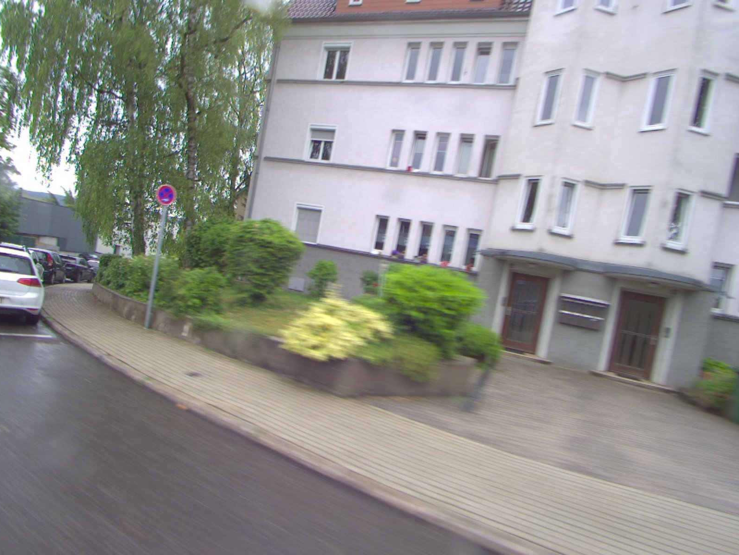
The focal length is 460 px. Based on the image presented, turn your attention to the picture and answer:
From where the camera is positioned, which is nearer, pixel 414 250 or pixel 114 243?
pixel 414 250

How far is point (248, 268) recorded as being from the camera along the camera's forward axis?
9487 mm

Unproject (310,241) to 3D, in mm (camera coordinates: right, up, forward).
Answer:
(-2244, 1325, 17245)

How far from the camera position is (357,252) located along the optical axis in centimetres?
1640

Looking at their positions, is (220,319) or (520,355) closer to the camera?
(220,319)

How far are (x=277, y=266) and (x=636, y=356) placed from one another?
9.82 meters

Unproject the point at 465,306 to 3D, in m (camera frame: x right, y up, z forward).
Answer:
(1.39, -0.41, 6.76)

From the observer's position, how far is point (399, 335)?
274 inches

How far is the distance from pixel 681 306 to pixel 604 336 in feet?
6.18

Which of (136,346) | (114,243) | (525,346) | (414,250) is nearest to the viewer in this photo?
(136,346)

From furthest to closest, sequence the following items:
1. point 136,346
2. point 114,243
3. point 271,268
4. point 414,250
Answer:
point 114,243, point 414,250, point 271,268, point 136,346

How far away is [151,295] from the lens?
10394mm

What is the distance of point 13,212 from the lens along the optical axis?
39085 millimetres

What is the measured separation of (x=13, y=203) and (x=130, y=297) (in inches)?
1511

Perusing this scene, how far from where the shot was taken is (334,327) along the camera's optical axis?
20.2 feet

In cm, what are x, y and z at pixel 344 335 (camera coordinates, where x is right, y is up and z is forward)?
(-33, -75, 608)

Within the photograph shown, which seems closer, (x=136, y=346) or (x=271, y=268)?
(x=136, y=346)

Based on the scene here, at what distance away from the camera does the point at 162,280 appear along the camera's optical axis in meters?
10.6

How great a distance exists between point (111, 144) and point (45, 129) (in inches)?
72.8

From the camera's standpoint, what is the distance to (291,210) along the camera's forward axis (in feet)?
57.1

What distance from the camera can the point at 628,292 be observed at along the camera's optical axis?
41.8 ft

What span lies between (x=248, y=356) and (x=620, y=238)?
35.3 ft

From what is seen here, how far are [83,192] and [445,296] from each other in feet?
50.6
